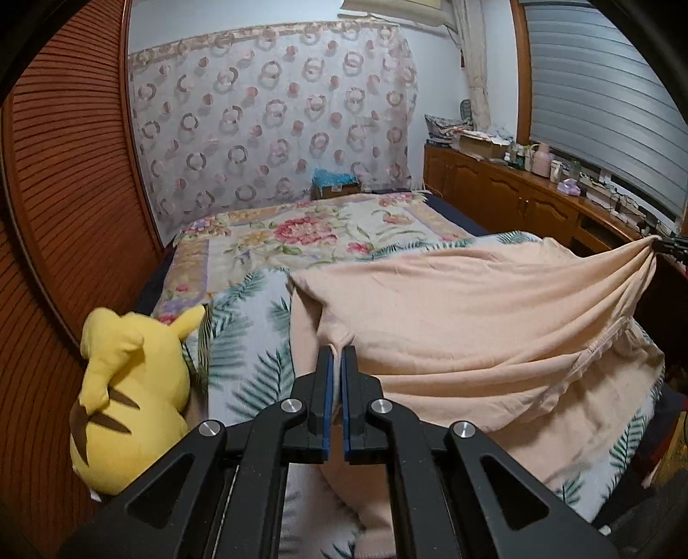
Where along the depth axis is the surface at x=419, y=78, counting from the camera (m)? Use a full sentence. From where the picture was taken, the surface at x=419, y=78 is about 1.607 m away.
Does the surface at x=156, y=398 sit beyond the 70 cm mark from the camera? no
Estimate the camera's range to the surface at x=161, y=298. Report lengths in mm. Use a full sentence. Along the camera's viewing axis, the surface at x=161, y=298 is 676 mm out.
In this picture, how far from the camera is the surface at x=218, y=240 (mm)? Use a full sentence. The camera sees the surface at x=218, y=240 at a depth of 1060 mm.
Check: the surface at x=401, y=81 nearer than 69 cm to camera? no
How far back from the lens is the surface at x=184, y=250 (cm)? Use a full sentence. The camera is separated from the surface at x=184, y=250 by 96.8 cm.
